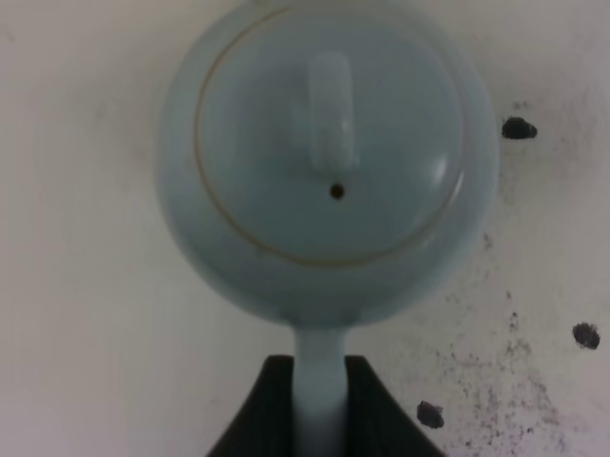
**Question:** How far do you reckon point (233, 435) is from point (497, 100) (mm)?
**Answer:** about 164 mm

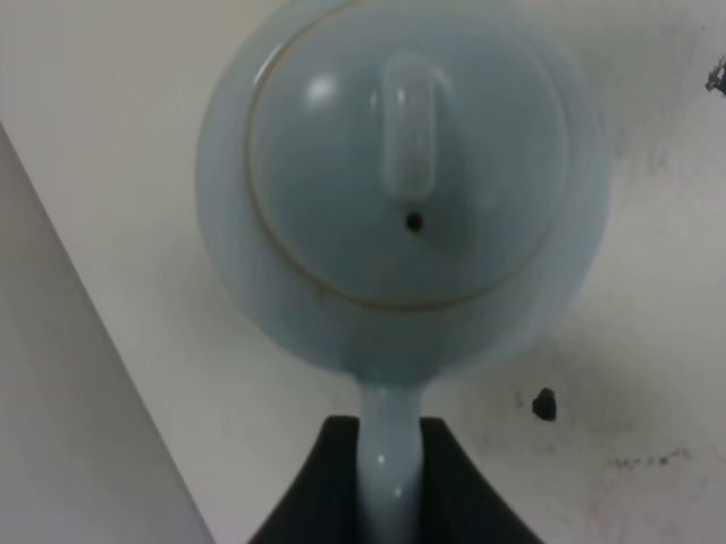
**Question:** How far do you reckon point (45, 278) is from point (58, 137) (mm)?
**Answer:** about 81 mm

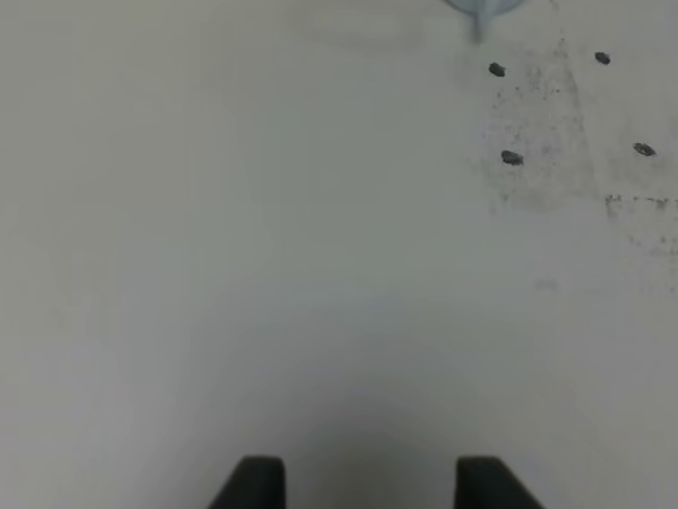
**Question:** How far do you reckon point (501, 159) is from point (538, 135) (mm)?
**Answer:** about 27 mm

